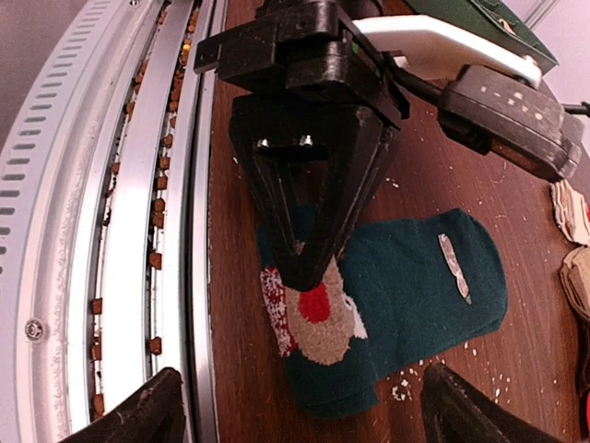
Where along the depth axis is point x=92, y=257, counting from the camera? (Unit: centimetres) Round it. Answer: The depth is 13 cm.
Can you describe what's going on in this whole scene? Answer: A black robotic gripper is positioned over a dark teal, sock-like item decorated with a tan patch and a bright red spot. It lies on a reddish-brown surface with light specks. Pale metal rails curve along the left side, and some beige fabric sits at the right edge.
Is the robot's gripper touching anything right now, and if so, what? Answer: Yes, the black gripper's tips are on a dark teal sock-like piece of fabric.
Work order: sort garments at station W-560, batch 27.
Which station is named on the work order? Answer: The work order names station W-560.
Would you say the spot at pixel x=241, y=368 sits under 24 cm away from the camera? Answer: Yep.
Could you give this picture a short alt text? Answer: A black robotic gripper reaches down to a dark teal, sock-like fabric item on a speckled reddish-brown surface.
